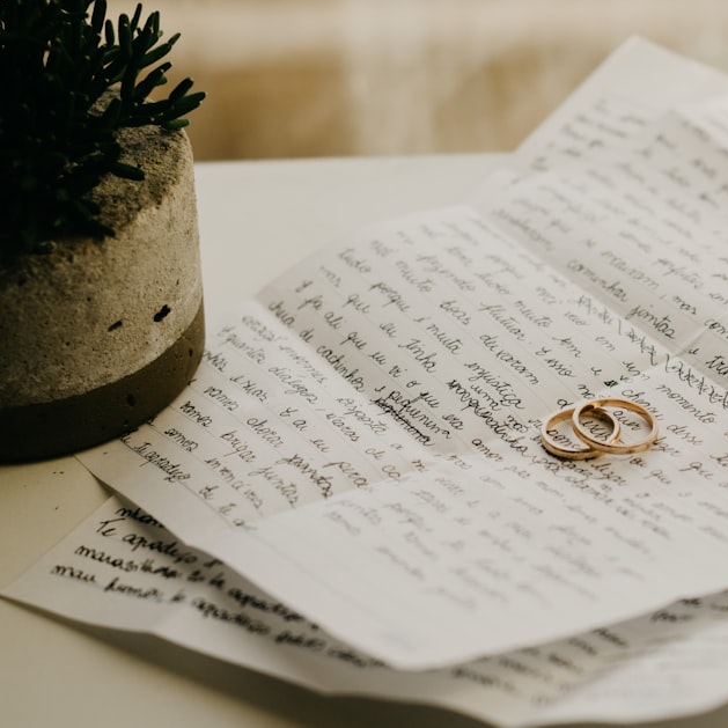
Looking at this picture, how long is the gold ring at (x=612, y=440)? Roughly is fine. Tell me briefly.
Around 21 mm, longest side.

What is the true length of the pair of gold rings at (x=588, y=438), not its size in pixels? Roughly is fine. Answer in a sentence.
It's about 28 mm long.

